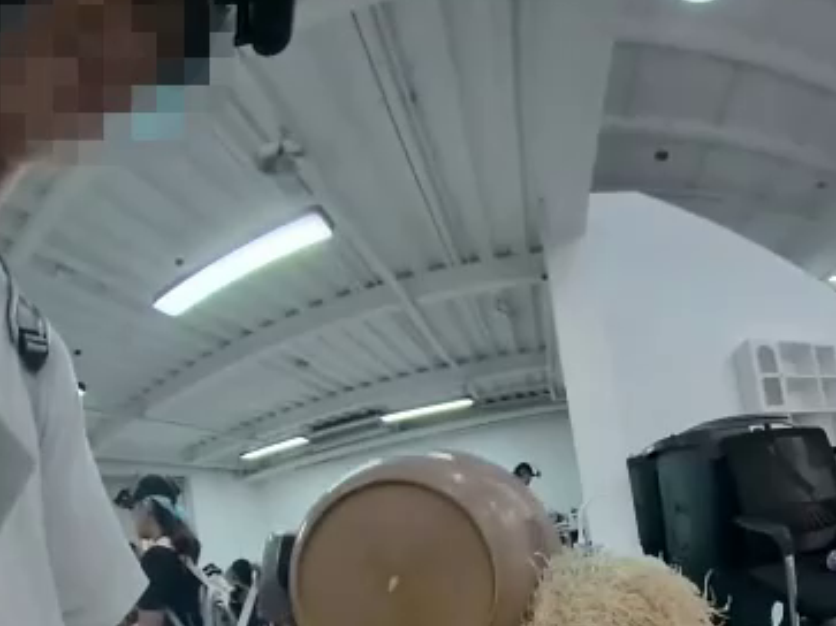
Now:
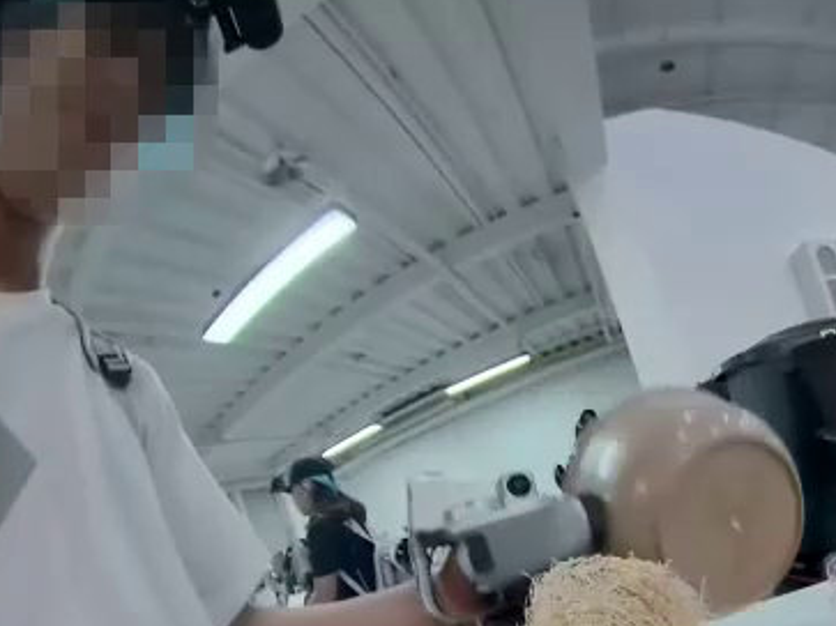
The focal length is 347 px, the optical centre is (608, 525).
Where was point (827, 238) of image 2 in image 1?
[769, 339]
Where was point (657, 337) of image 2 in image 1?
[597, 407]
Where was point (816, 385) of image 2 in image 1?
[739, 475]
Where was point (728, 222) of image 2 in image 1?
[683, 310]
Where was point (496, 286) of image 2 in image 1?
[453, 326]
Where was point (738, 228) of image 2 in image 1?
[690, 318]
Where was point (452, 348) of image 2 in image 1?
[397, 377]
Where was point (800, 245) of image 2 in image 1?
[743, 342]
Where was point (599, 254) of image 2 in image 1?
[558, 318]
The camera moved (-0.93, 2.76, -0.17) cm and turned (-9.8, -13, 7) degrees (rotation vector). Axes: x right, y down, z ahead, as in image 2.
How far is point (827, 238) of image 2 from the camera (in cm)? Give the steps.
In image 1: (769, 339)
Lens distortion: too large to triangulate
Depth by eye ≈ 202.2 cm
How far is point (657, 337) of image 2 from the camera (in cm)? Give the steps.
In image 1: (597, 407)
Lens distortion: too large to triangulate
Depth by eye ≈ 171.2 cm
